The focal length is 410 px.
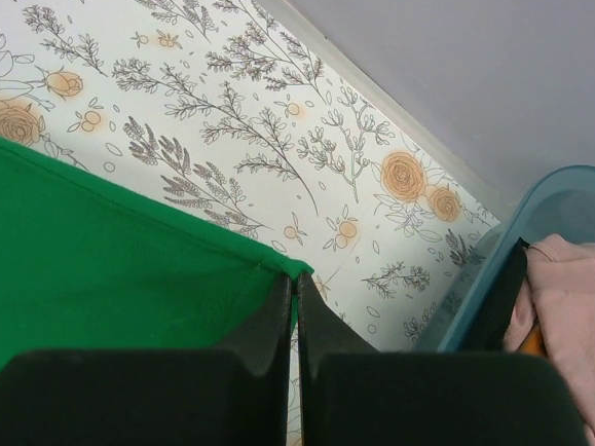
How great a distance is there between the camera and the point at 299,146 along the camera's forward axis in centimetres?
28.4

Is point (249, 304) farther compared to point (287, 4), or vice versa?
point (287, 4)

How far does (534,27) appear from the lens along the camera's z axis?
238mm

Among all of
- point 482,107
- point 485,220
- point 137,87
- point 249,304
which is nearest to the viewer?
point 249,304

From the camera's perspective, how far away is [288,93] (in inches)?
11.44

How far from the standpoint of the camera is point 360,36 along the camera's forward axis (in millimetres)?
312

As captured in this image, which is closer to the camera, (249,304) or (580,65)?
(249,304)

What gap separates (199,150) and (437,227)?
0.183 meters

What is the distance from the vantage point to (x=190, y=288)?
0.546ft

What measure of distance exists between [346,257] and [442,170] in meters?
0.113

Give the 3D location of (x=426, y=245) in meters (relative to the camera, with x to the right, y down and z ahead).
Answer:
(0.097, 0.016, 0.301)

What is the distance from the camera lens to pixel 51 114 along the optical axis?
0.773 ft

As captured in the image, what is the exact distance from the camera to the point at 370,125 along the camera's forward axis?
1.009ft

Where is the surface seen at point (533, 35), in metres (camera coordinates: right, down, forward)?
(0.142, -0.113, 0.241)

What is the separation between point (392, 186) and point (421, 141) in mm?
53

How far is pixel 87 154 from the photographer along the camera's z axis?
23.8 cm

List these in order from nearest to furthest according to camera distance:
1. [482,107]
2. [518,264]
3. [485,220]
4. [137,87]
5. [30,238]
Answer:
[30,238]
[518,264]
[137,87]
[482,107]
[485,220]

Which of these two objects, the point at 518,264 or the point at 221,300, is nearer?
the point at 221,300

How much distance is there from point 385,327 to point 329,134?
14.2cm

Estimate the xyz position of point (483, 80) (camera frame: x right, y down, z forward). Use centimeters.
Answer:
(13.1, -10.0, 28.2)

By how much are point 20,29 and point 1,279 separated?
15.7 centimetres

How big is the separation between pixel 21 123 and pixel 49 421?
25.3cm

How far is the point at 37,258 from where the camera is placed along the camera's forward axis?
0.580 ft
